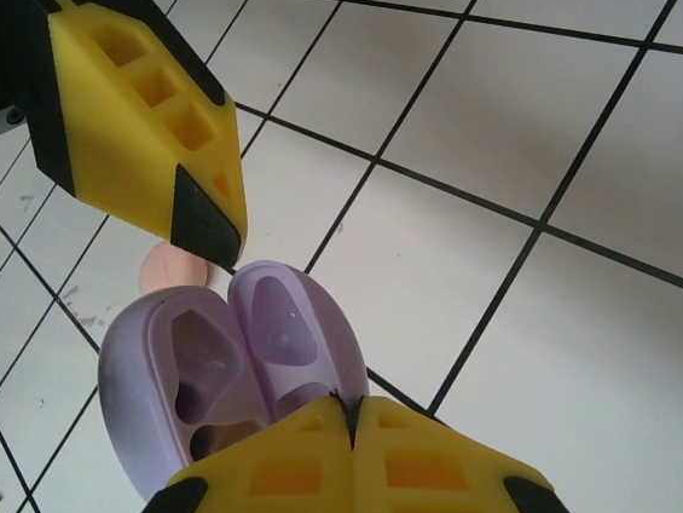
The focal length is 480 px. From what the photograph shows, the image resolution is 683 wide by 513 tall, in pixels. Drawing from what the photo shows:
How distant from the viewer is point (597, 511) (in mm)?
174

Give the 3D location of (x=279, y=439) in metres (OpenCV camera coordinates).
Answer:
(-0.010, 0.028, 0.074)

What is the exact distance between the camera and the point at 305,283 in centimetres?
9.1

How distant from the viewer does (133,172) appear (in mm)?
113

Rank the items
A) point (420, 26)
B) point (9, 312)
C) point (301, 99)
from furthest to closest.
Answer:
point (9, 312) > point (301, 99) > point (420, 26)

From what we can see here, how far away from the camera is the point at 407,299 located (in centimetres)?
23.6

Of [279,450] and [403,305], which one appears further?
[403,305]

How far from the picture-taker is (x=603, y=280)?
0.20 metres

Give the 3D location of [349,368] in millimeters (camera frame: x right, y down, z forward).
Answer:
(2, 21, 91)

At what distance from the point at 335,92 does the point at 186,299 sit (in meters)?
0.25

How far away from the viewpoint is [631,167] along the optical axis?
206mm

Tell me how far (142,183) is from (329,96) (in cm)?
21.6

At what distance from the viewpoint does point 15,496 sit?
324mm

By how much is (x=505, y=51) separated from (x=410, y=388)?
0.18 m

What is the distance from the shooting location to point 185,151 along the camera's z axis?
10.6cm

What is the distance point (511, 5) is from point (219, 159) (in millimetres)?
228

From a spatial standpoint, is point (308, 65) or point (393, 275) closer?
point (393, 275)

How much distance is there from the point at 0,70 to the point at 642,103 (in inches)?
9.50

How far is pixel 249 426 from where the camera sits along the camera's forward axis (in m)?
0.09

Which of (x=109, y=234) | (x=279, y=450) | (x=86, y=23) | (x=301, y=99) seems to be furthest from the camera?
(x=109, y=234)

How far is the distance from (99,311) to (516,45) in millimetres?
324

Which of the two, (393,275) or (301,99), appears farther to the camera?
(301,99)

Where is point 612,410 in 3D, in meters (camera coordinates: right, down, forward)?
(0.104, 0.059, 0.182)
